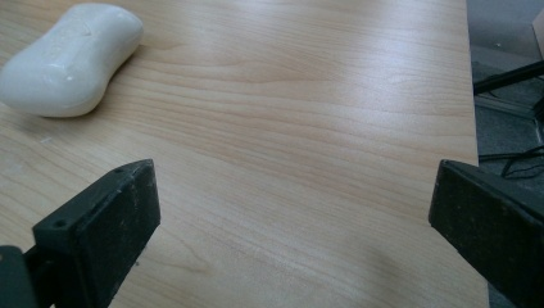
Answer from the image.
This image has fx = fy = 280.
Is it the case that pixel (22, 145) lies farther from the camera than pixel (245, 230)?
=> yep
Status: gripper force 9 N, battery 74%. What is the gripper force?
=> 9 N
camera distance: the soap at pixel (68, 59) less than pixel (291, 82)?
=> yep
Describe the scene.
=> A light wood-grain tabletop fills most of the view, with a smooth white bar that looks like soap near the top left. Two dark gripper fingers reach in from the left and right edges. Beyond the table's right edge, some dark cables and a grey floor can be seen.
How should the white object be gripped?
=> Gently, across its narrow middle.
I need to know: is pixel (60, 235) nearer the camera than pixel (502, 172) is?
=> yep
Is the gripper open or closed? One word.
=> Open
